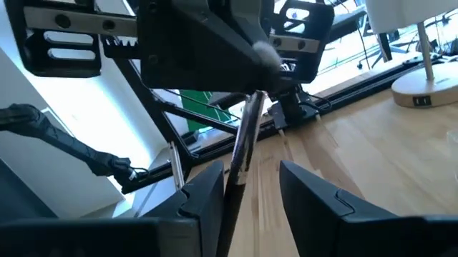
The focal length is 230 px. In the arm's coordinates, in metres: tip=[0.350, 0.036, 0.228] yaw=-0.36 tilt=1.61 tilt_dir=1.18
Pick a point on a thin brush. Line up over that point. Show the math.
Thin brush: pixel (247, 135)
Spot straight below the gripper: (255, 168)
Error right in the image: about 0.005 m (measured parallel to the ground, though from here the point appears left of the landing spot)
Error up in the image: about -0.009 m (measured parallel to the ground, though from here the point appears above the landing spot)
Image right, in the arm's axes = (cos(yaw), sin(yaw)) = (cos(-0.36), sin(-0.36)) = (0.936, -0.352)
Image up, in the arm's axes = (-sin(yaw), cos(yaw)) = (0.352, 0.936)
Move = error right * image right + error up * image up = 0.005 * (0.936, -0.352) + (-0.009) * (0.352, 0.936) = (0.002, -0.010) m
Target = tip + move = (0.350, 0.036) + (0.002, -0.010) = (0.352, 0.026) m
Length of the move = sqrt(0.002^2 + (-0.010)^2) = 0.010 m
Lined up already (within 0.02 m)? 0.010 < 0.02, so yes
